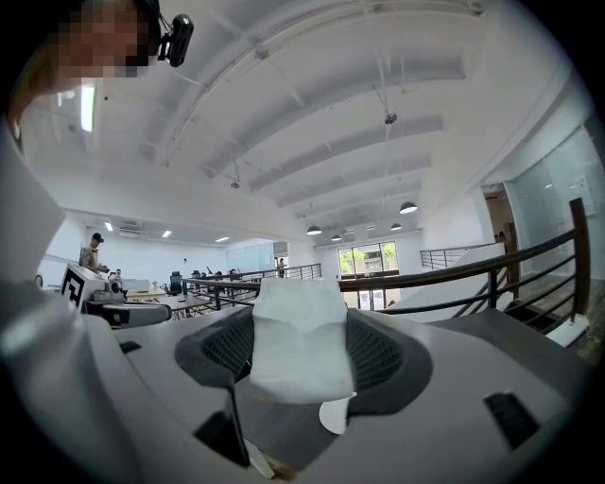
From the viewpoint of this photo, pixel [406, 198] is 5.27 m away.
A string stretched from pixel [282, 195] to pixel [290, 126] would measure 3.21 m.
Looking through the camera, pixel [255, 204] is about 4.80 m away.
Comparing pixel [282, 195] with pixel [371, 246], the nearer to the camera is pixel [282, 195].
